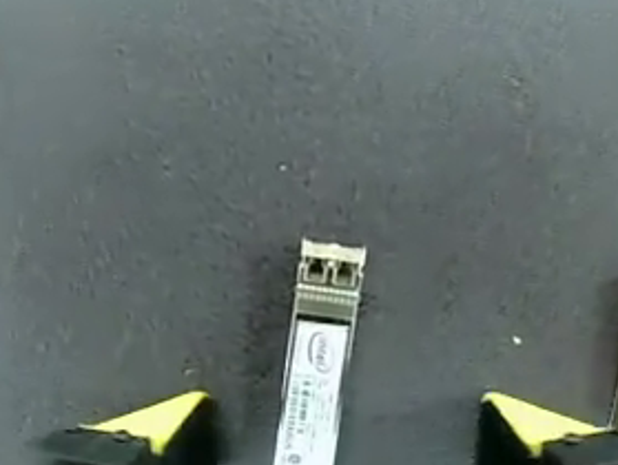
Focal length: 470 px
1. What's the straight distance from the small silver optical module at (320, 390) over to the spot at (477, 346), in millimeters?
around 40 mm
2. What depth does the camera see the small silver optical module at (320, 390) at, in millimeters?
around 97 mm
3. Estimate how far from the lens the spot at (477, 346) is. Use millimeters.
around 106 mm
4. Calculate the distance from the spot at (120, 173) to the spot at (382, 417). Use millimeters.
around 88 mm
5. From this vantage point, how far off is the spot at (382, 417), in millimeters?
around 104 mm
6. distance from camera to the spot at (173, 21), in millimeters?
around 115 mm
